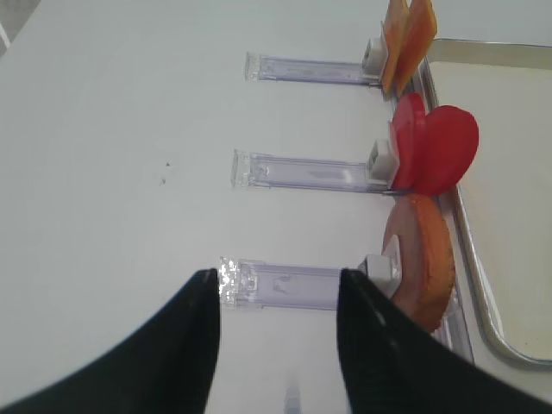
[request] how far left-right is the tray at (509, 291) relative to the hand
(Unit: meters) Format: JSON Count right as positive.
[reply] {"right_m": 0.186}
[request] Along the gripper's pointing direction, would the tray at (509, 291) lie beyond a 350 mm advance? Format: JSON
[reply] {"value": false}
